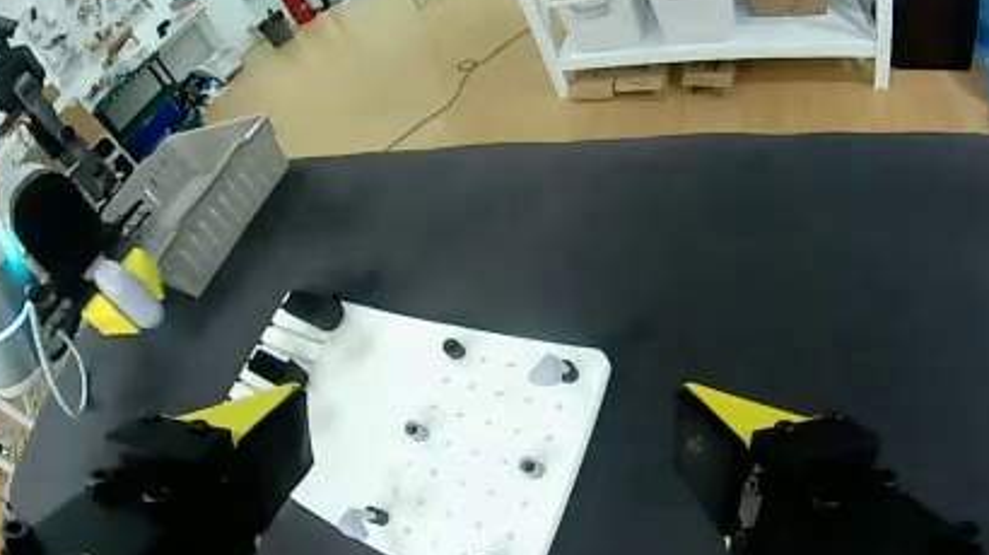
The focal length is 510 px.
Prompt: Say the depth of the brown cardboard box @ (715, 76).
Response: ~60.5 inches

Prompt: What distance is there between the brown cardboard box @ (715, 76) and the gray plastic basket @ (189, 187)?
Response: ~59.2 inches

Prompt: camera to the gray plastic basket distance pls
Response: ~28.9 inches

